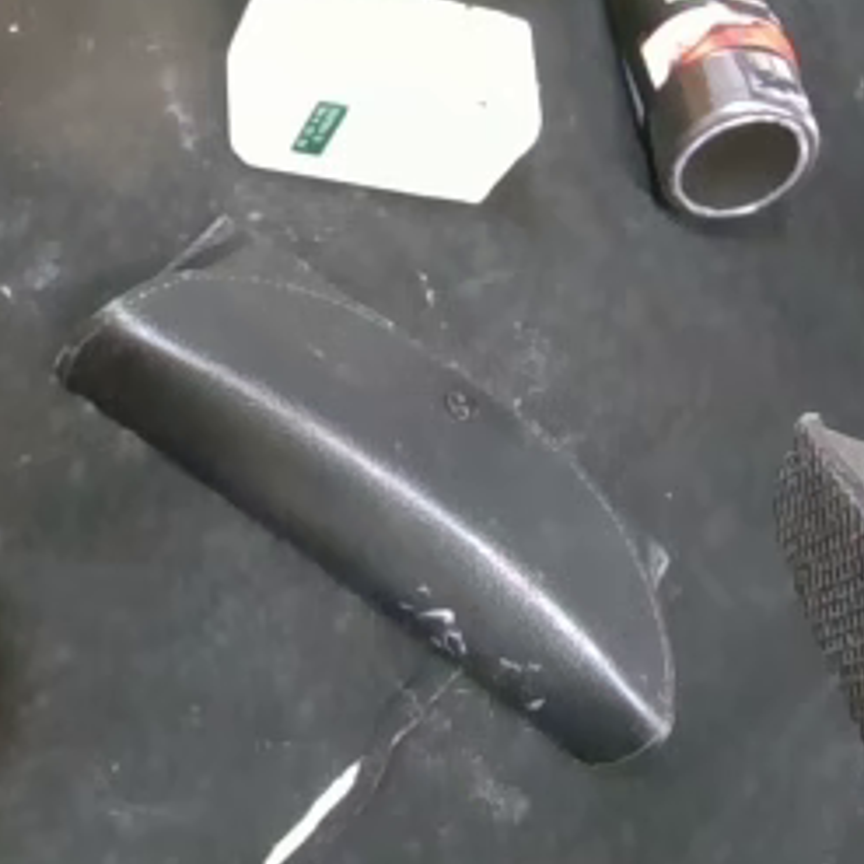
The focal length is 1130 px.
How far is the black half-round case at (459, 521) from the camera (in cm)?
28.0
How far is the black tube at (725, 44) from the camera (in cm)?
35.0
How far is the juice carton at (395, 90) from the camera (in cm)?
31.9
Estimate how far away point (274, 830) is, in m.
0.276
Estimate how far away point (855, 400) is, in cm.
38.5
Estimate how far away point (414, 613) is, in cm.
28.6
